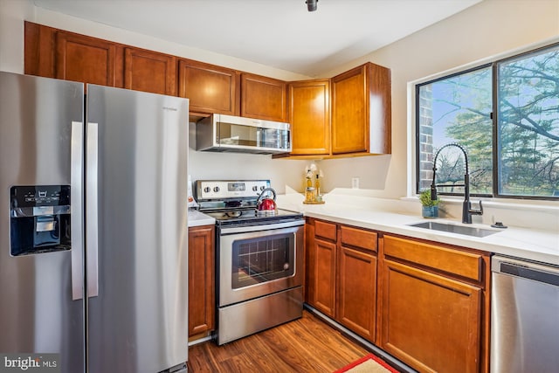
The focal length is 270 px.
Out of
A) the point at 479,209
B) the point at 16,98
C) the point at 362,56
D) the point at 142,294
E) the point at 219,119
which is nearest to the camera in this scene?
the point at 16,98

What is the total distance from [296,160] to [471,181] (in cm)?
171

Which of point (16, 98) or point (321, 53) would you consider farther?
point (321, 53)

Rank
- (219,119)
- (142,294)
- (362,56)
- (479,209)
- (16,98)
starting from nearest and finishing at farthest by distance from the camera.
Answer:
(16,98)
(142,294)
(479,209)
(219,119)
(362,56)

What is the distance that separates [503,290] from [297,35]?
2.25 meters

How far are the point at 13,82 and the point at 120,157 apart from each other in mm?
531

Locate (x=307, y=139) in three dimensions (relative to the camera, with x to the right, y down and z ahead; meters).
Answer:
(0.29, -0.48, 2.79)

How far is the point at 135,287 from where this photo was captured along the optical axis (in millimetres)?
1574

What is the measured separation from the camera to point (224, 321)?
2.03 meters

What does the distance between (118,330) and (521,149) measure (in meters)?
2.72

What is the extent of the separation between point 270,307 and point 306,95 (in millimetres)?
2010

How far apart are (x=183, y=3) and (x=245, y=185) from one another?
157 centimetres

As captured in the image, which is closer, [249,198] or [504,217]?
[504,217]

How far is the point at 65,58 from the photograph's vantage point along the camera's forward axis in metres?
1.88

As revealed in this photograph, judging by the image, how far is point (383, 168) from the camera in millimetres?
2578

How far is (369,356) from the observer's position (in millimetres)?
1809

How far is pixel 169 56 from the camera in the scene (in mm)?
2201

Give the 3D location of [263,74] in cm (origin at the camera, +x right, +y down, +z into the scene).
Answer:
(-17, -121, 296)

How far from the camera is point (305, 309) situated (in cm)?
257

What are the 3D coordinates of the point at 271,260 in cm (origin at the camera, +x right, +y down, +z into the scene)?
(-7, 61, 227)

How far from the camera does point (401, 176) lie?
2434mm

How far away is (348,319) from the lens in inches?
82.0

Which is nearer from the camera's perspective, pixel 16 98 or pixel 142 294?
pixel 16 98
